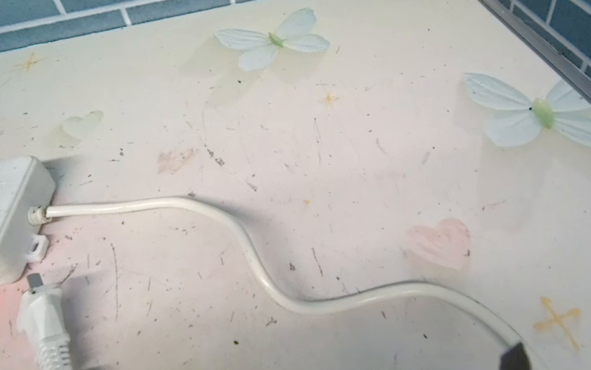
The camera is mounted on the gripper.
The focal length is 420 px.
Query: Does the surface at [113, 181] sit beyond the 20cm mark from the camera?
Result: Yep.
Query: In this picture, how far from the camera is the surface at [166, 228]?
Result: 27.8cm.
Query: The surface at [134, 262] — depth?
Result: 26.4cm.
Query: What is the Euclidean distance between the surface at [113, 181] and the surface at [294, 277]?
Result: 15.7cm.
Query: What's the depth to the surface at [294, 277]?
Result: 24.6cm.
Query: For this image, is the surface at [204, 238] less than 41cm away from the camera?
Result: Yep.
